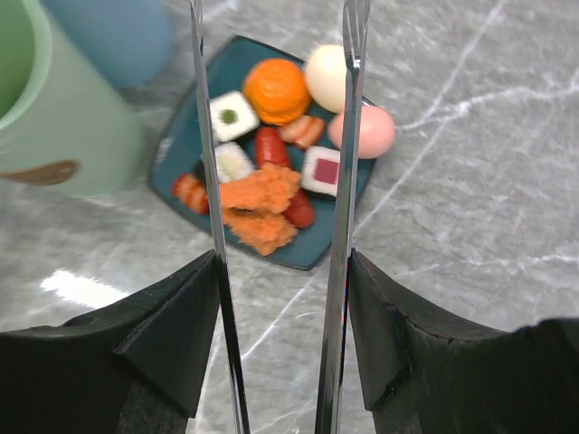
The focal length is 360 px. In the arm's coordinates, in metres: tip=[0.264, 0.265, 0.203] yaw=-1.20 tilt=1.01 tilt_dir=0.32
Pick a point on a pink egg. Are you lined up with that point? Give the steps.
Pink egg: pixel (376, 127)
Spot straight below the gripper: (277, 260)
Error right in the picture: about 0.082 m
Error up in the picture: about 0.113 m
Picture right, in the arm's axes = (cos(yaw), sin(yaw)) = (cos(-1.20), sin(-1.20)) = (0.362, -0.932)
Picture up, in the arm's axes = (-sin(yaw), cos(yaw)) = (0.932, 0.362)
Move = error right * picture right + error up * picture up = 0.082 * (0.362, -0.932) + 0.113 * (0.932, 0.362) = (0.135, -0.036) m
Goal = tip + move = (0.264, 0.265) + (0.135, -0.036) = (0.399, 0.229) m
Length of the move = sqrt(0.135^2 + (-0.036)^2) = 0.140 m
Lined up (within 0.02 m)? 0.140 >= 0.02, so no
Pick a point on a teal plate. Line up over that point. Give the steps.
Teal plate: pixel (233, 61)
Spot straight below the gripper: (277, 260)
Error right in the picture: about -0.043 m
Error up in the picture: about 0.185 m
Picture right, in the arm's axes = (cos(yaw), sin(yaw)) = (cos(-1.20), sin(-1.20)) = (0.362, -0.932)
Picture up, in the arm's axes = (-sin(yaw), cos(yaw)) = (0.932, 0.362)
Move = error right * picture right + error up * picture up = -0.043 * (0.362, -0.932) + 0.185 * (0.932, 0.362) = (0.157, 0.107) m
Goal = tip + move = (0.264, 0.265) + (0.157, 0.107) = (0.421, 0.372) m
Length of the move = sqrt(0.157^2 + 0.107^2) = 0.190 m
Lined up already (within 0.02 m)? 0.190 >= 0.02, so no
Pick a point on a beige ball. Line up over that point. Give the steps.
Beige ball: pixel (327, 63)
Spot straight below the gripper: (277, 260)
Error right in the picture: about 0.040 m
Error up in the picture: about 0.167 m
Picture right, in the arm's axes = (cos(yaw), sin(yaw)) = (cos(-1.20), sin(-1.20)) = (0.362, -0.932)
Picture up, in the arm's axes = (-sin(yaw), cos(yaw)) = (0.932, 0.362)
Move = error right * picture right + error up * picture up = 0.040 * (0.362, -0.932) + 0.167 * (0.932, 0.362) = (0.170, 0.023) m
Goal = tip + move = (0.264, 0.265) + (0.170, 0.023) = (0.434, 0.288) m
Length of the move = sqrt(0.170^2 + 0.023^2) = 0.172 m
Lined up already (within 0.02 m)? 0.172 >= 0.02, so no
